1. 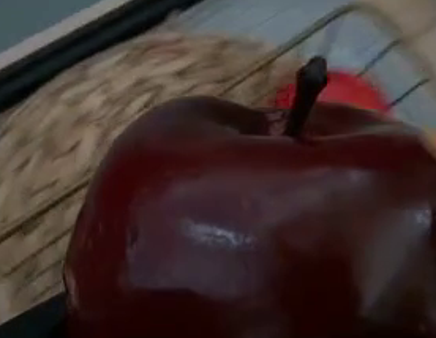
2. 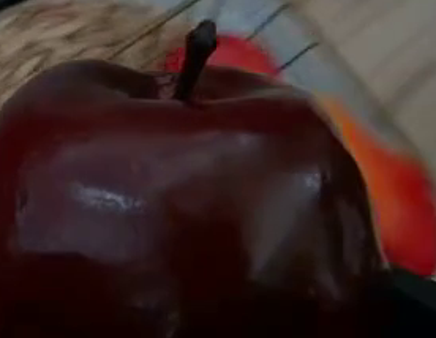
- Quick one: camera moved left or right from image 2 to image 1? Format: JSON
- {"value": "left"}
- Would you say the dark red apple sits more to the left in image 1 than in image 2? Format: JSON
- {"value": "no"}
